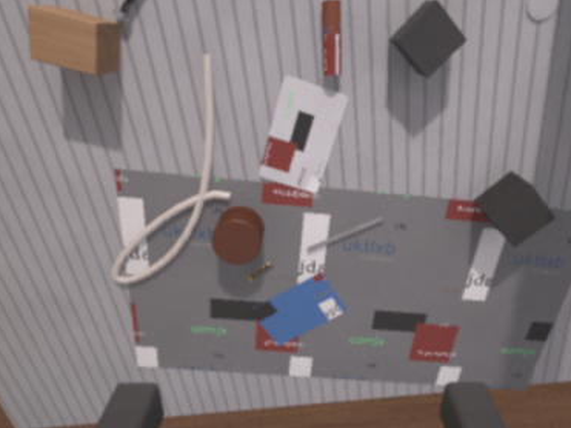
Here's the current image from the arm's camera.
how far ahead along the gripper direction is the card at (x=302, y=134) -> 29.9cm.
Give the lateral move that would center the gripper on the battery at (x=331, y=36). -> 2.1cm right.
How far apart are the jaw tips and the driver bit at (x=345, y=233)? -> 31.1cm.
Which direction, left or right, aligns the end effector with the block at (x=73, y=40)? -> Left.
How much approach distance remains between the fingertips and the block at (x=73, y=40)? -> 25.8cm.
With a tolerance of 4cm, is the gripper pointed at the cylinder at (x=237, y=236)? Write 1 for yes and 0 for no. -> 0
